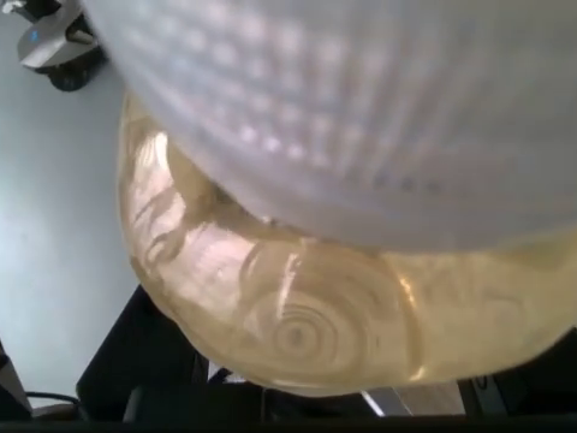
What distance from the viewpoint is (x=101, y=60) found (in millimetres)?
1612

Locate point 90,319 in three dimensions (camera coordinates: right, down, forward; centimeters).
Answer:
(-65.8, 34.3, 129.6)

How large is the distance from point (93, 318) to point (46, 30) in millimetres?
1064

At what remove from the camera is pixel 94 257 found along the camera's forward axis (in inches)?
53.69

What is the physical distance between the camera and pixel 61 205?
1.49 metres

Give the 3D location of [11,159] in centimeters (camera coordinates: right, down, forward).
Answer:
(-120.6, -24.9, 168.4)

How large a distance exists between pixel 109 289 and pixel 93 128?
0.67 meters

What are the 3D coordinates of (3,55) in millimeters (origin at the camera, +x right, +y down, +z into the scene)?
(-1447, -814, 1957)

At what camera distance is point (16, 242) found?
4.997 feet

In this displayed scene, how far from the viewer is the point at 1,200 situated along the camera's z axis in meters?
1.63

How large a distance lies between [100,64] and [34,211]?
2.179 feet

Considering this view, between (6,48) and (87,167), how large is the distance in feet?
3.42

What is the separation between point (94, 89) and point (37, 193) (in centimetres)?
48.0

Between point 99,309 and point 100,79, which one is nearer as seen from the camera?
point 99,309

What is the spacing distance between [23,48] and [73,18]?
0.800 ft

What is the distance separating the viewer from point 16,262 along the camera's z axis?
1.49 metres

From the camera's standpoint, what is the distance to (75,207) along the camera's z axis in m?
1.46

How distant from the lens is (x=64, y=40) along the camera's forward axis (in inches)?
54.98

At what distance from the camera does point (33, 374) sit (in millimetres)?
1311
